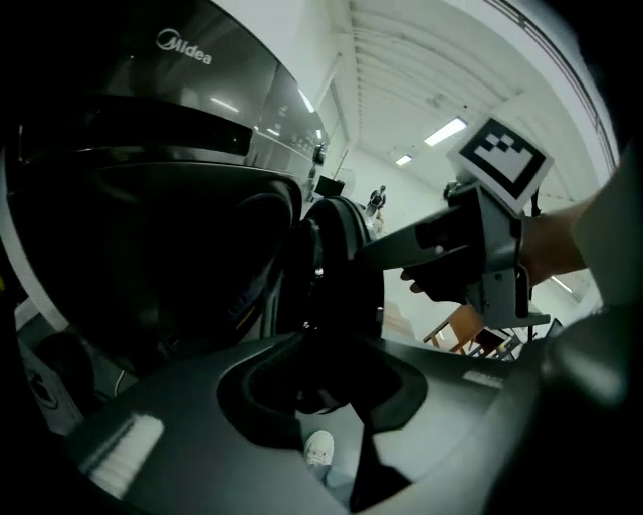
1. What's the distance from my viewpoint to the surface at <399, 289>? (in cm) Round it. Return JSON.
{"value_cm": 237}
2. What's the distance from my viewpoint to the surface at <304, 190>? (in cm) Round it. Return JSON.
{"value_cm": 40}
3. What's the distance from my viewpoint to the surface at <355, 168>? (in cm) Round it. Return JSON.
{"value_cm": 483}
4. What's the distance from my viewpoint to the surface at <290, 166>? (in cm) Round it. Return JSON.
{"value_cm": 25}
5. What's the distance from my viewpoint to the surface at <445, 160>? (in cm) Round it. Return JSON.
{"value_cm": 265}
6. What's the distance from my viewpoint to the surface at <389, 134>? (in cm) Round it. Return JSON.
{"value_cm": 300}
